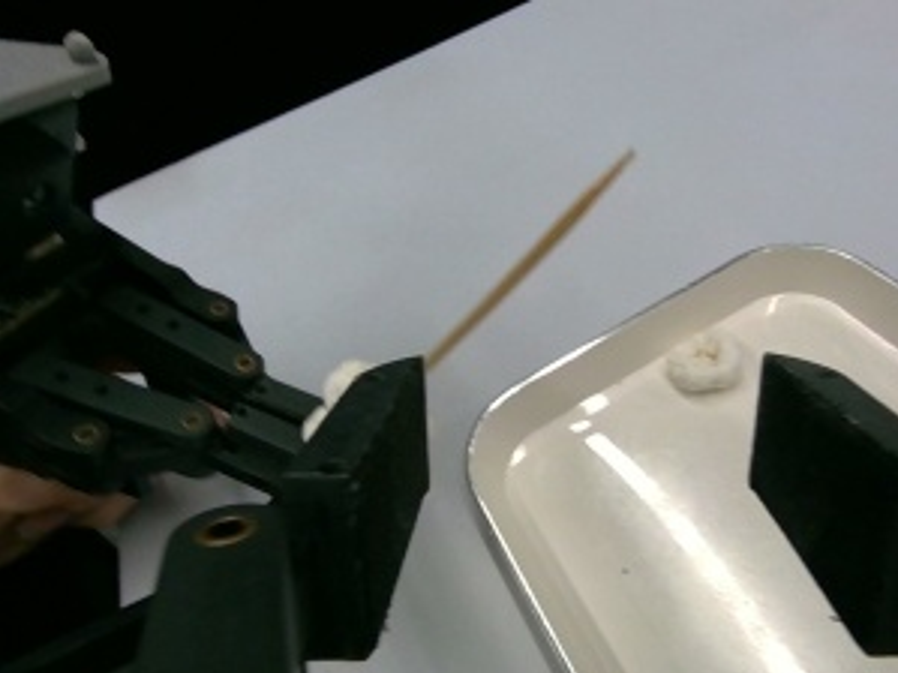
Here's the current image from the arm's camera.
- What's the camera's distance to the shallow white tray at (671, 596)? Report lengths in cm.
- 17.9 cm.
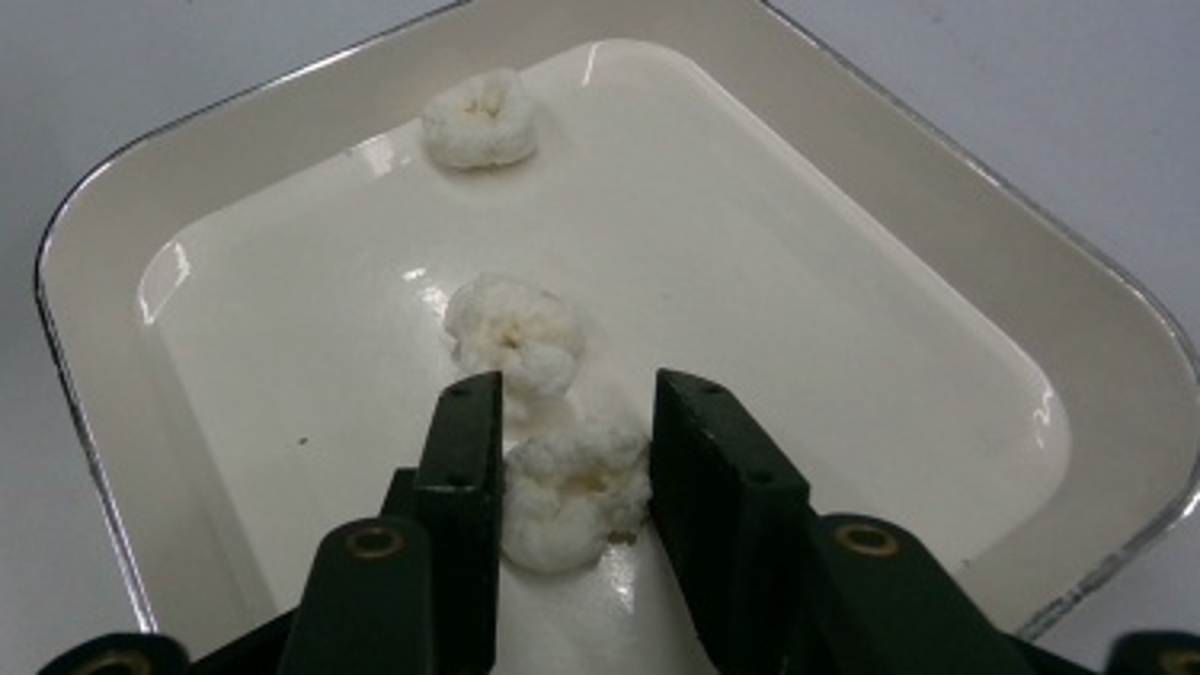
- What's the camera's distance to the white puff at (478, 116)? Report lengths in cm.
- 14.3 cm.
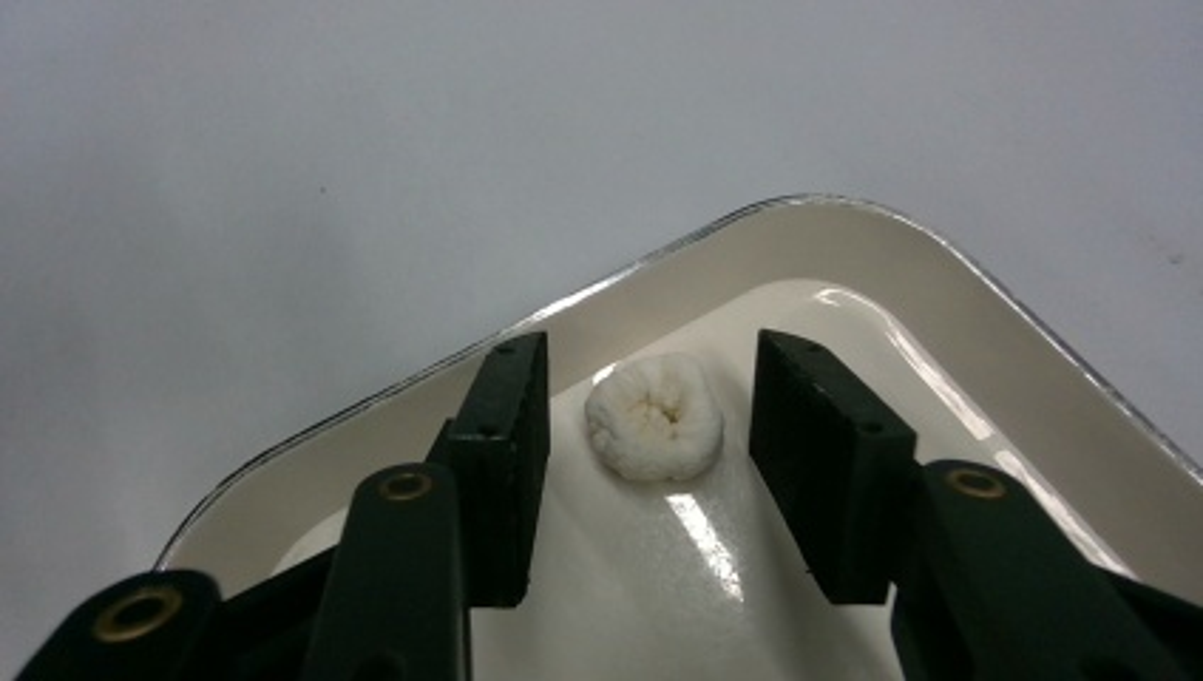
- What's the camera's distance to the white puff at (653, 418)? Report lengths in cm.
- 10.7 cm.
